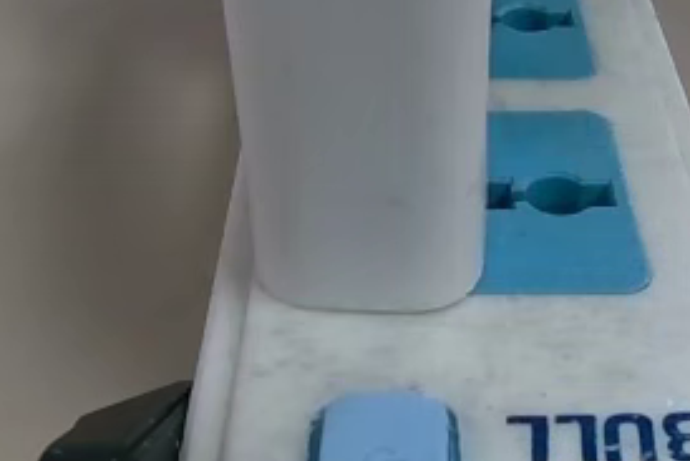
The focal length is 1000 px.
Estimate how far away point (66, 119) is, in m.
0.17
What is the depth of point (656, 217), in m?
0.11
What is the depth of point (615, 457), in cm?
8.5
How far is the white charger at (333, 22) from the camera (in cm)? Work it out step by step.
True size ≈ 2.1 cm
Endpoints: (227, 22), (489, 22)
Size in the image = 489 − 227 = 262 px
Depth = focal length × true size / size in the image = 1000 × 2.1 / 262 = 8.0 cm
